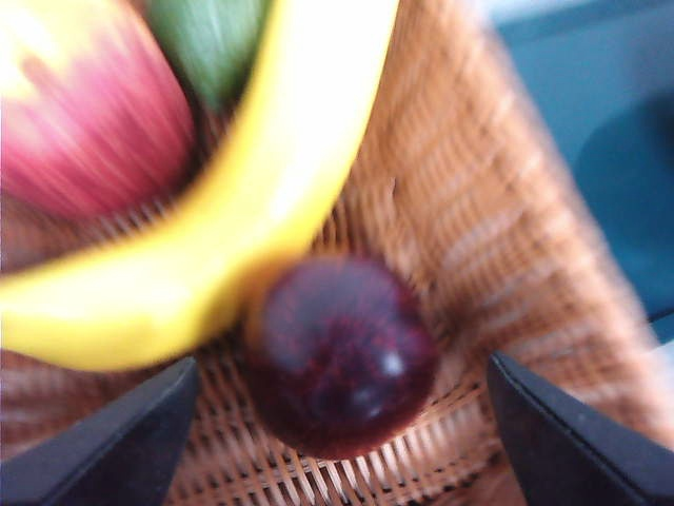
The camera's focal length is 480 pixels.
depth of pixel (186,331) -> ~14.7 cm
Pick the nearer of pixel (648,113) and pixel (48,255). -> Pixel (48,255)
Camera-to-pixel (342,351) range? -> ~12.1 cm
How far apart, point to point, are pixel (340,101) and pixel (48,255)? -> ~12.0 cm
